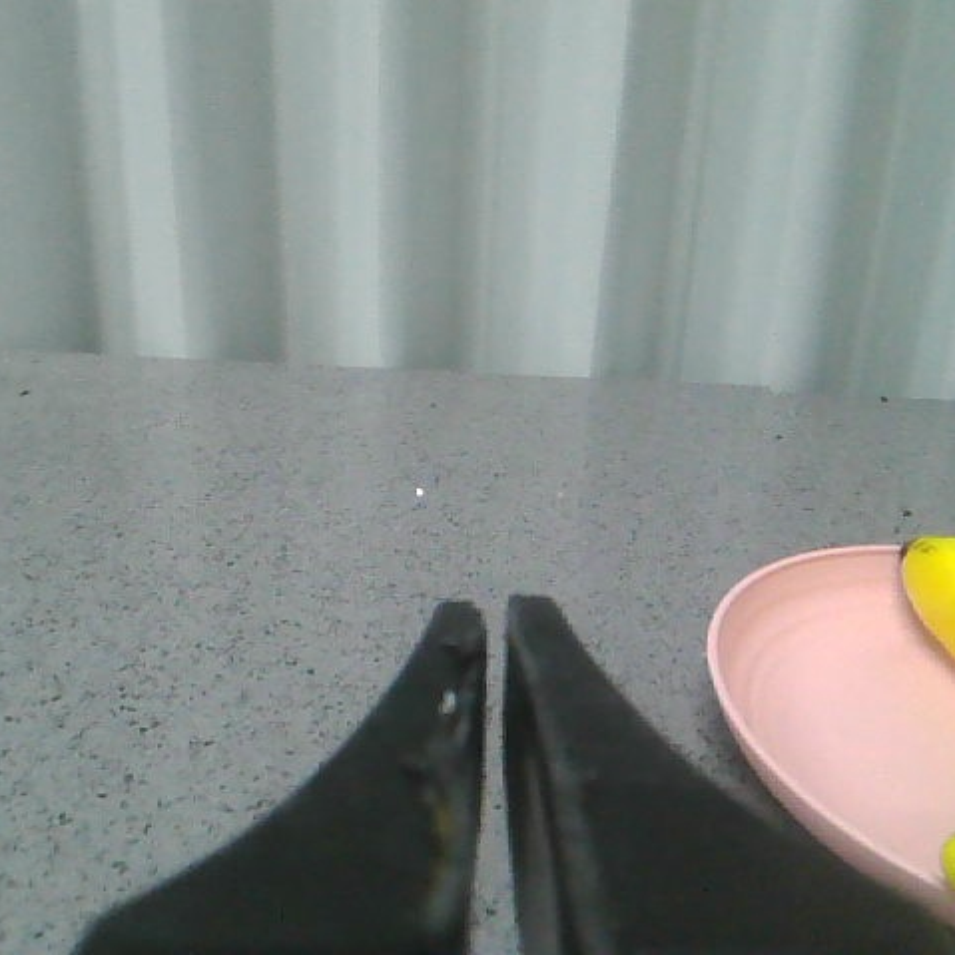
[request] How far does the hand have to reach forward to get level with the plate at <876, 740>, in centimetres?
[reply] 18.1 cm ahead.
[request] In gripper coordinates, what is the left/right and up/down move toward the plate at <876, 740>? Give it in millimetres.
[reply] Go 133 mm right and 144 mm down.
